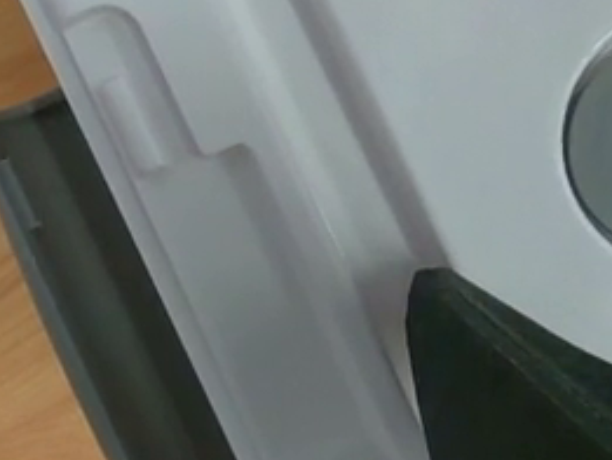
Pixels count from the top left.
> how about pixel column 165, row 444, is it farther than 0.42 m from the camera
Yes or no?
no
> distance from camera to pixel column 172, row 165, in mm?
150 mm
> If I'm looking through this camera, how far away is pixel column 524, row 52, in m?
0.145 m
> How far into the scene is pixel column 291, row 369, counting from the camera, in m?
0.153 m
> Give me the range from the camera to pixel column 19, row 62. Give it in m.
0.297 m
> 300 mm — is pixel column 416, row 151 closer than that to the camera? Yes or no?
yes
